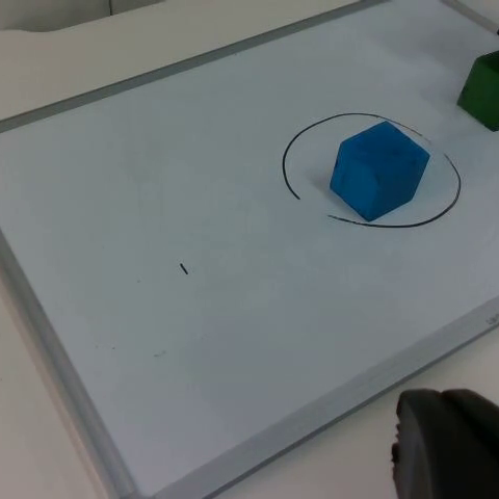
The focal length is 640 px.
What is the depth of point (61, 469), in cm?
38.3
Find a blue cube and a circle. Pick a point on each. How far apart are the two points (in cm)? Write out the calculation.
Blue cube: pixel (379, 165), depth ≈ 47.8 cm
Circle: pixel (311, 153), depth ≈ 56.6 cm
Difference in the image plane ≈ 4.2 cm
Depth difference = 56.6 − 47.8 = 8.8 cm
Distance = √(difference in the image plane² + depth difference²) = √(4.2² + 8.8²) = 9.8 cm
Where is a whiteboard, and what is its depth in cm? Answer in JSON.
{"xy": [216, 317], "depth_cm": 45.3}
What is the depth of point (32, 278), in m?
0.477
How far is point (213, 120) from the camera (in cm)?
59.7
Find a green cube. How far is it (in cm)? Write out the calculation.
Position in the image: (489, 98)
Opposite edges: (487, 55), (487, 127)
Size in the image = 127 − 55 = 72 px
Actual size ≈ 6.3 cm
Distance = focal length × actual size ÷ size in the image = 640 × 6.3 ÷ 72 = 56.0 cm
